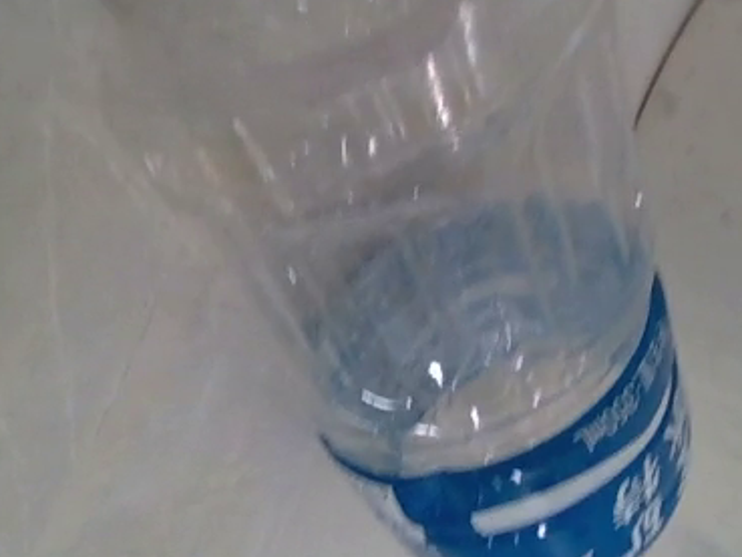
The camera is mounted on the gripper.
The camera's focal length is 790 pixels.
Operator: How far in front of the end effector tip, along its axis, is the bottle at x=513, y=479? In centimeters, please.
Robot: About 1.9cm, forward only.
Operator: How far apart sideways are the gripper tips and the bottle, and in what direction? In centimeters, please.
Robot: 2.2cm to the right or so.
